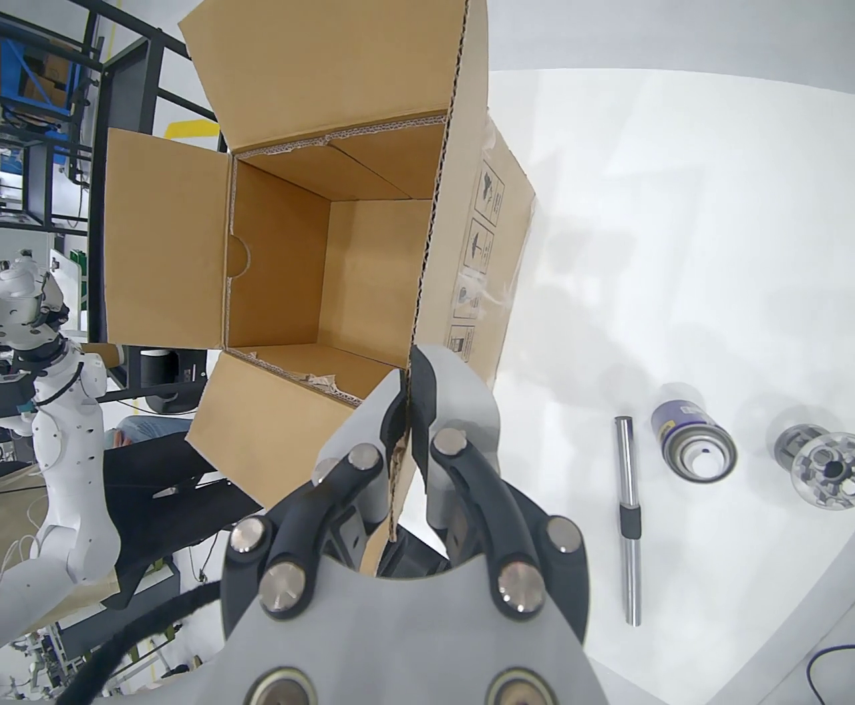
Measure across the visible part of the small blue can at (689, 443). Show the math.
True span ~ 4.4 cm
Edges: (668, 465), (713, 420)
Span in the image = sqrt((713 - 668)**2 + (465 - 420)**2) = 64 px
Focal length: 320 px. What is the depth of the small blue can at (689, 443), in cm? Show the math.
Distance = focal length * true span / span in the image = 320 * 4.4 / 64 = 22.0 cm
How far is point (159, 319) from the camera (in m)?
0.35
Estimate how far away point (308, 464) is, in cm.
27.8
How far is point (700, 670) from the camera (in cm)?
28.3
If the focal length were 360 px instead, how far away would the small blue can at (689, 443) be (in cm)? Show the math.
Distance = focal length * true span / span in the image = 360 * 4.4 / 64 = 24.8 cm
